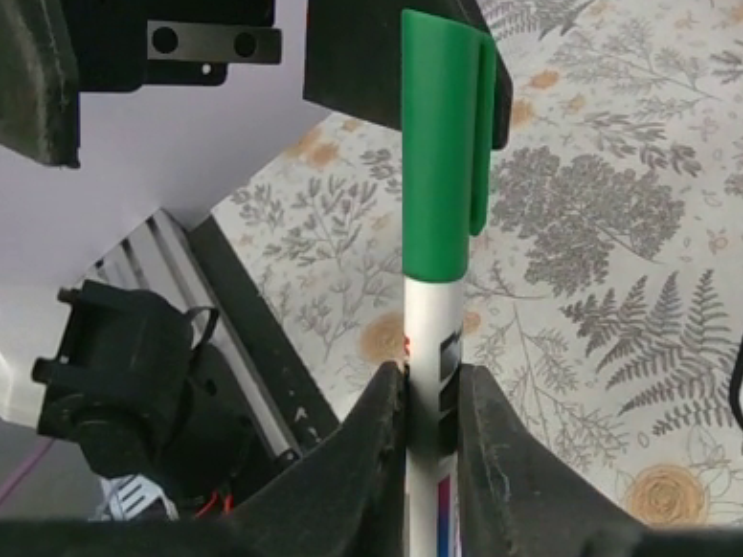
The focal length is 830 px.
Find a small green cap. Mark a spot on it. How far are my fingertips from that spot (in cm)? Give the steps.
Where the fingertips would meet: at (436, 385), depth ≈ 14.9 cm
Small green cap: at (447, 44), depth ≈ 12.1 cm
Forward = object depth - fingertip depth = 12.1 - 14.9 = -2.8 cm
Right of the fingertips ≈ 0.2 cm
Down from the fingertips ≈ -5.3 cm
Distance = √(forward² + right² + down²) = √((-2.8)² + 0.2² + (-5.3)²) = 6.0 cm
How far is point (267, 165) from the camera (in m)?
0.73
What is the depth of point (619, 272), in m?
0.50
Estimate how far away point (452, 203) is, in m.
0.13
